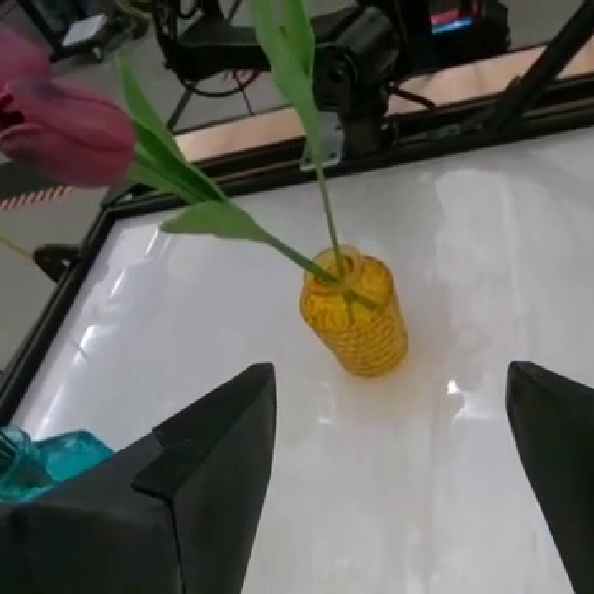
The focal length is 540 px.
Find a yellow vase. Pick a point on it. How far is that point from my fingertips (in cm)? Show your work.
Where the fingertips would meet: at (390, 396), depth ≈ 11.0 cm
Yellow vase: at (360, 330), depth ≈ 38.3 cm
Ahead = object depth − fingertip depth = 38.3 − 11.0 = 27.3 cm
Right of the fingertips ≈ 0.4 cm
Down from the fingertips ≈ 0.1 cm
Distance = √(ahead² + right² + down²) = √(27.3² + 0.4² + 0.1²) = 27.3 cm
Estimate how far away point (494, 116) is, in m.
0.558
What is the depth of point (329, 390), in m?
0.444
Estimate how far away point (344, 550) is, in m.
0.358
